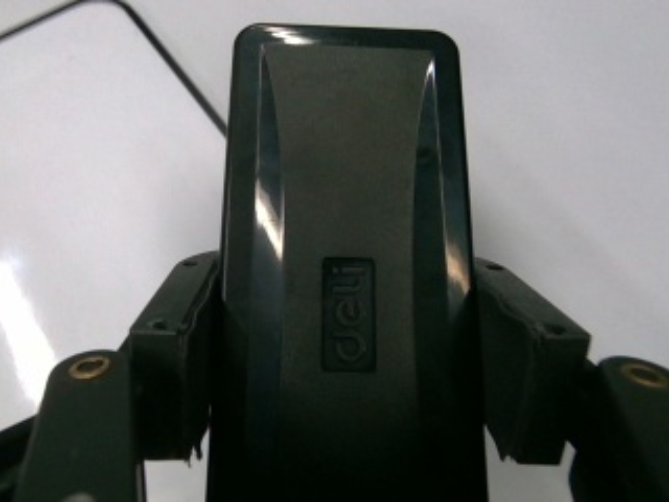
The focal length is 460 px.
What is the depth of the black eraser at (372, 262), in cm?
7.8
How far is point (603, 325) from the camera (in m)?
0.15
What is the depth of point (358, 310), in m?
0.07
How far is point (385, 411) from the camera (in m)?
0.07
